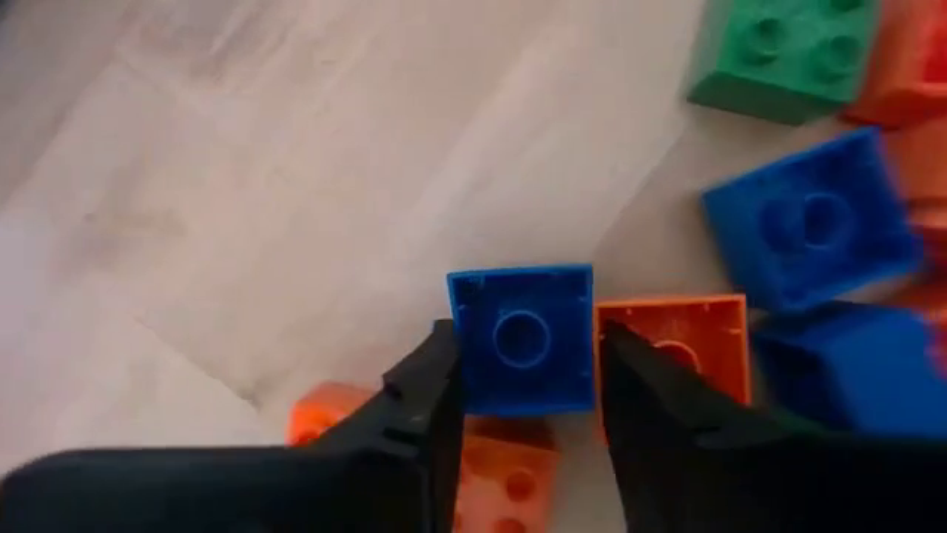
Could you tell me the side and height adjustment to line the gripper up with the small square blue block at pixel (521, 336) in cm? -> left: 0.1; up: 0.8
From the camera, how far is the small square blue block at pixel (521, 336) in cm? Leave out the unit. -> 10.0
